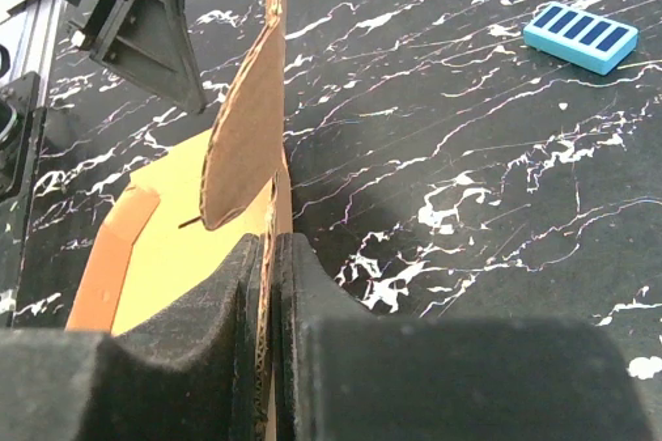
Input: how long is the small blue striped block actually, not in the image
Output: 0.059m
Input: Camera-to-small blue striped block range?
Output: 0.303m
